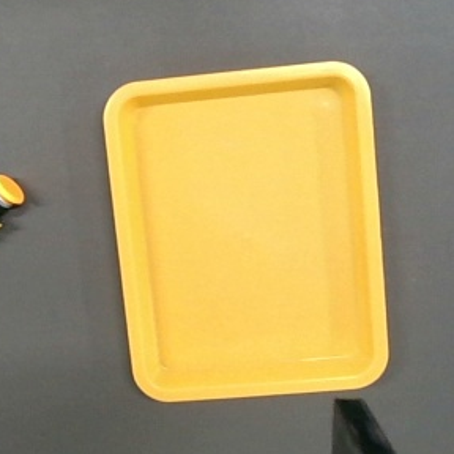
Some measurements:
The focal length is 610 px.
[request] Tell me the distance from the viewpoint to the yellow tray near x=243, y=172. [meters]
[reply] About 0.636 meters from the camera.
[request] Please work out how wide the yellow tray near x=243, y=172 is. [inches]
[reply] I'd say 10.4 inches.
